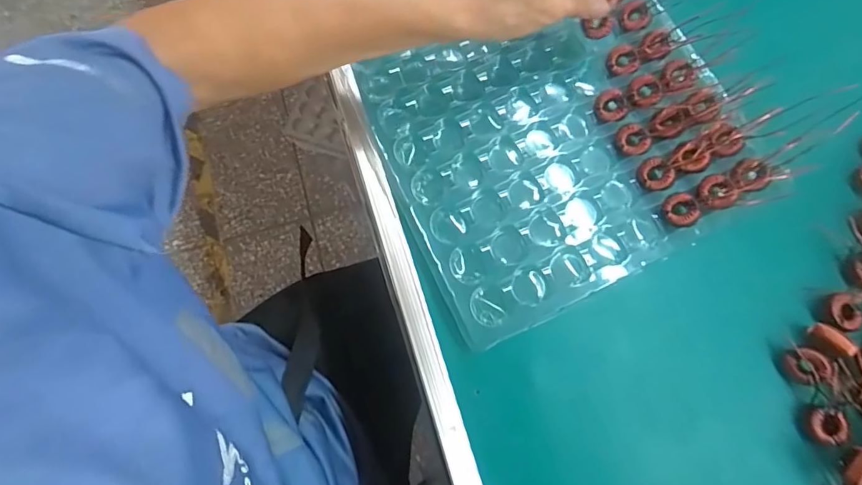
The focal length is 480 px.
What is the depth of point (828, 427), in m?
0.328
